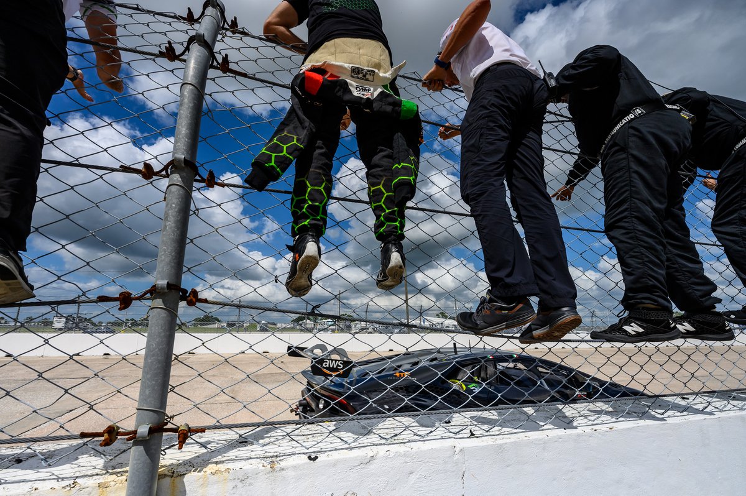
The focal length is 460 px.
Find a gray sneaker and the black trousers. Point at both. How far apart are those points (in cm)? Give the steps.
Gray sneaker: at (496, 316), depth: about 153.9 cm
Black trousers: at (521, 168), depth: about 177.1 cm
Offset across the image: about 55.4 cm
Depth offset = 177.1 - 153.9 = 23.2 cm
Total distance = sqrt(offset across the image^2 + depth offset^2) = sqrt(55.4^2 + 23.2^2) = 60.1 cm
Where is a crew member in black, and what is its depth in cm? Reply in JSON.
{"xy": [641, 197], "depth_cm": 170.6}
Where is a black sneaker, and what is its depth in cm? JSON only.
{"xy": [641, 327], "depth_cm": 163.7}
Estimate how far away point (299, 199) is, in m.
1.634
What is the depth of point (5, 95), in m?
1.143
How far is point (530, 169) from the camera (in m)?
1.765
